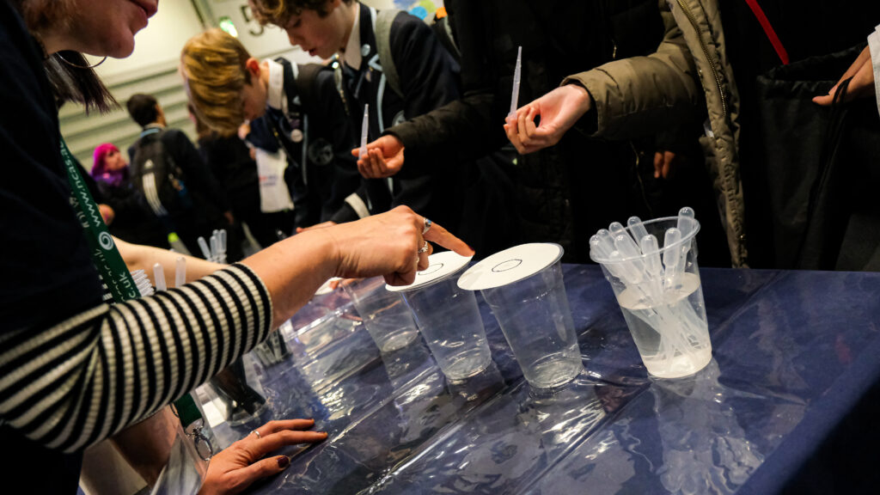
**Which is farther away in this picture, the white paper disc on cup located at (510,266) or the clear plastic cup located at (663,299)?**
The white paper disc on cup is further away.

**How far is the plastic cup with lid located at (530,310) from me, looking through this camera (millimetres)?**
I'd say 575 mm.

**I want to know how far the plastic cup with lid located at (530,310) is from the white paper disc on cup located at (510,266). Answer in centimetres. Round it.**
It's about 4 cm.

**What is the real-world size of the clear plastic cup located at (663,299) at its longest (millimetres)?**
Looks like 114 mm.

